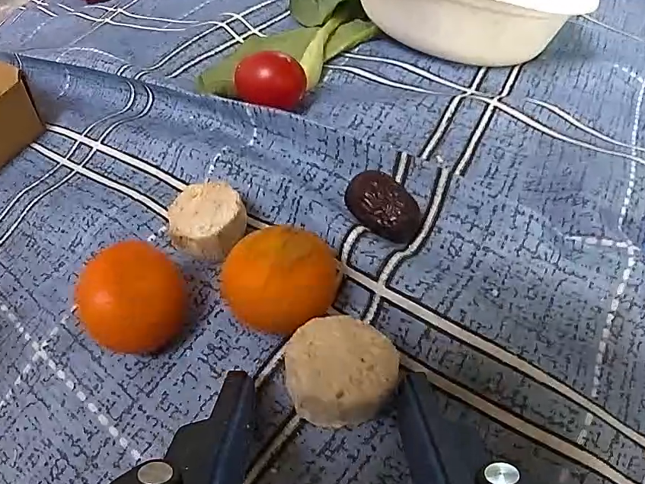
If a person described the cherry tomato located at column 271, row 80 as being to the left of the dark date here, did they get it right?
A) no
B) yes
B
Which of the cherry tomato located at column 271, row 80 or the dark date sits with a smaller gap to the image's lower border?
A) the dark date
B) the cherry tomato
A
From the camera's view, which side of the dark date faces away from the cherry tomato located at column 271, row 80, right or left, so a sideways reach there won't hit the cherry tomato located at column 271, row 80?
A) right
B) left
A
Between the white bowl located at column 513, row 34 and the image centre, which has the larger pixel x-coordinate, the centre or the object?
A) the object
B) the centre
A
